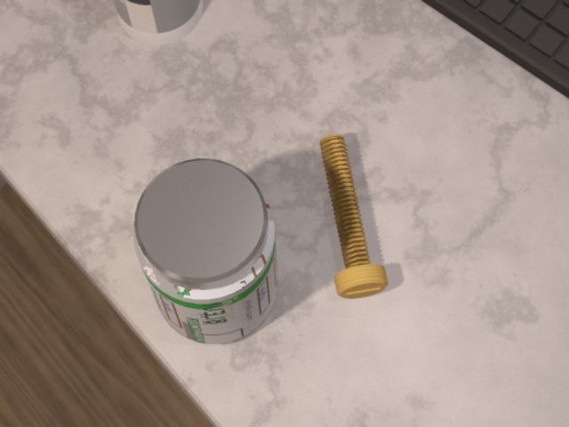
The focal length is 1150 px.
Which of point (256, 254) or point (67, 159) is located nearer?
point (256, 254)

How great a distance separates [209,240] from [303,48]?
0.700 ft

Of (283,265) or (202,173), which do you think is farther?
(283,265)

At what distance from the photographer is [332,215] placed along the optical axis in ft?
2.292

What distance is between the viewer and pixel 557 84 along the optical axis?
718mm

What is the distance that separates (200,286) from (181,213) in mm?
38

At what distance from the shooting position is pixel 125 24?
73.5cm

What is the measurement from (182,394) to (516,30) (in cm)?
93.9

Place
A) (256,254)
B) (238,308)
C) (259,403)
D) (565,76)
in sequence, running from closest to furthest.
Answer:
(256,254) → (238,308) → (259,403) → (565,76)

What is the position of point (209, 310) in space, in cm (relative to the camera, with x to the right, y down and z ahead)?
(-3.9, 5.0, 59.9)

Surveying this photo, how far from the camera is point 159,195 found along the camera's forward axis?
1.905 feet

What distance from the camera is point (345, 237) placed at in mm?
672

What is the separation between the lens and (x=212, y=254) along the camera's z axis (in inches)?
22.39

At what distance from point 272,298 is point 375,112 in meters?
0.146

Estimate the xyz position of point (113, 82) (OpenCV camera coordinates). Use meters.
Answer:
(-0.110, -0.084, 0.734)

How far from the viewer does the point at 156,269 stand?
57.3 cm

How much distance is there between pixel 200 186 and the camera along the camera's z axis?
0.582 meters
